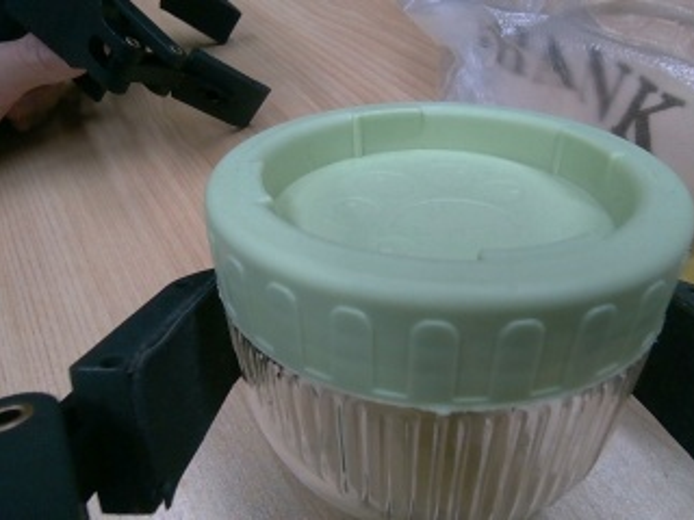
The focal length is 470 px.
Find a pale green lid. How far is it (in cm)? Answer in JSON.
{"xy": [450, 228], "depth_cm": 8.3}
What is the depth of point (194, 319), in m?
0.077
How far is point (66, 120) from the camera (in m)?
0.247
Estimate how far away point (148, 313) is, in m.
0.076
